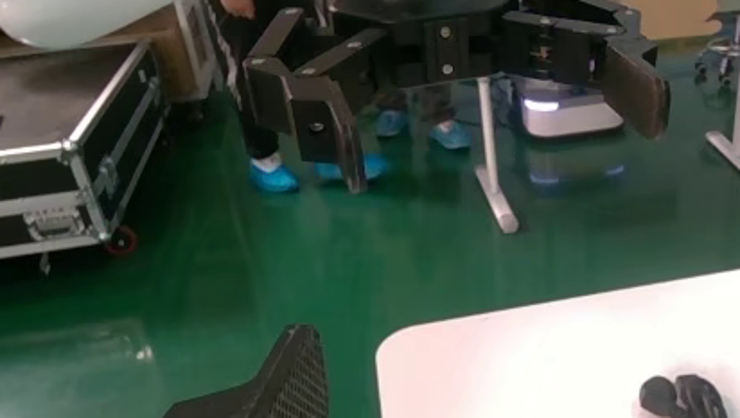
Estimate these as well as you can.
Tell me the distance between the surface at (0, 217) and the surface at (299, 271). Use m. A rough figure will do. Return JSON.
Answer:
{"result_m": 0.8}
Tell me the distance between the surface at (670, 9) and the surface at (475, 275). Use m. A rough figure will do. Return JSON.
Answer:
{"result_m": 1.0}
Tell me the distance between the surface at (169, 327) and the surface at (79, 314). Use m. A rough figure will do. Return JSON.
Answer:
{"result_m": 0.3}
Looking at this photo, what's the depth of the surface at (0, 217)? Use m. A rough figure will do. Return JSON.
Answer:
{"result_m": 2.5}
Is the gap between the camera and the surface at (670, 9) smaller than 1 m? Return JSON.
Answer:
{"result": false}
